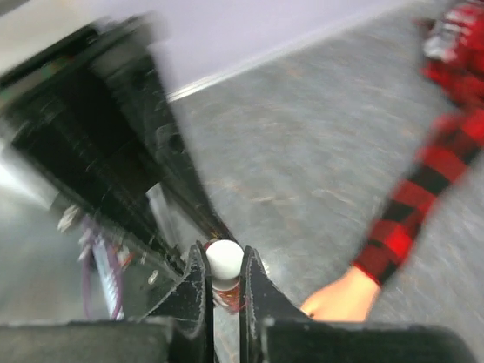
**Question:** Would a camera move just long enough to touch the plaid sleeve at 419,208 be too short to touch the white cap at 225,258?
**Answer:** no

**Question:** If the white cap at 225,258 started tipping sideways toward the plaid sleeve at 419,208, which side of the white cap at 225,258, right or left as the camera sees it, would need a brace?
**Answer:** right

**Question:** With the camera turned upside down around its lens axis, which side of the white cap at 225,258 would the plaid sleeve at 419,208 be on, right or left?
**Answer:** left

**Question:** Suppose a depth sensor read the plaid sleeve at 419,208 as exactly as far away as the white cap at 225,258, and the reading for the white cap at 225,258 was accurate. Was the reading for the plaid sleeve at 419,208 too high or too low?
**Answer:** too low

